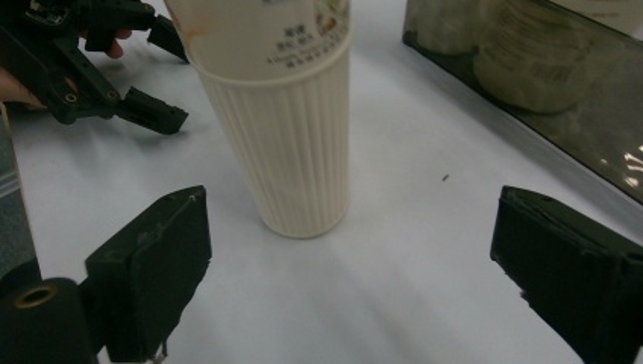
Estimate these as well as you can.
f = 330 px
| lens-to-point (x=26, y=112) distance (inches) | 10.6 |
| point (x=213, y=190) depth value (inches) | 8.5 |
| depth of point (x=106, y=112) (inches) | 8.3 |
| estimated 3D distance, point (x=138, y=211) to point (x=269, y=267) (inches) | 3.8 |
